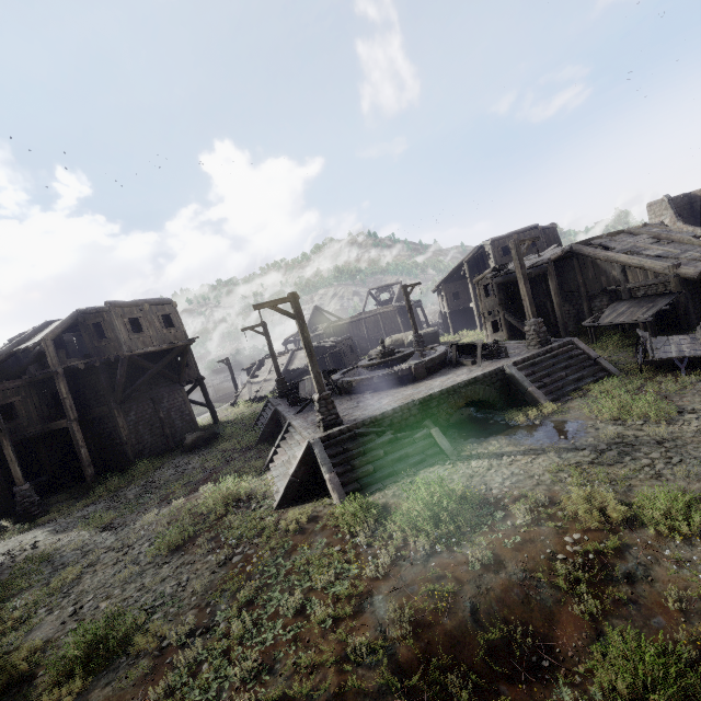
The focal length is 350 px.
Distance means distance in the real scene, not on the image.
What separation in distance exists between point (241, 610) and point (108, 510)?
11589 millimetres

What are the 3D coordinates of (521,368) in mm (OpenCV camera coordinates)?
(6702, 707, 13703)

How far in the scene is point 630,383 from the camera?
41.1ft

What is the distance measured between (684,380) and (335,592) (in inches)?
494

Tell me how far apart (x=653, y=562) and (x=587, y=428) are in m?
5.02

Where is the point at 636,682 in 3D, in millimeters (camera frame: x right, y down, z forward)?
(3441, 3994, 4211)

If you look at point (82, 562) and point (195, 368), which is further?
point (195, 368)

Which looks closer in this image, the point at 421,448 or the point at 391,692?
the point at 391,692

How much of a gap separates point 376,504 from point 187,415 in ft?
65.9

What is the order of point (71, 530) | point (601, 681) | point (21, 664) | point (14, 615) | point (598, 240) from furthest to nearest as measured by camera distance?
point (598, 240) > point (71, 530) > point (14, 615) > point (21, 664) > point (601, 681)

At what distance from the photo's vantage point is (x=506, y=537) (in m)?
6.85

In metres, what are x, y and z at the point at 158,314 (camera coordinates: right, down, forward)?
(-12.21, -2.26, 22.27)

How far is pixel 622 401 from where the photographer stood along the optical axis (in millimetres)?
11312

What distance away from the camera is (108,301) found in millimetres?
19625

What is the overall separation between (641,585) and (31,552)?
17092 mm

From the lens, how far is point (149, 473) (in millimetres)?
18578

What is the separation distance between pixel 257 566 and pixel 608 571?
6.89m

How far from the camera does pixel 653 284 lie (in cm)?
1839

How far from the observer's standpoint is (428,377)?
15.7 m

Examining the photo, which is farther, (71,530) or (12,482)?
(12,482)

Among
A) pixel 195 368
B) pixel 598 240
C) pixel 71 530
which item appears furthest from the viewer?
pixel 195 368

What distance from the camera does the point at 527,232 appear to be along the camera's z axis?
33094 millimetres

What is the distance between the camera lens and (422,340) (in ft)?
80.6
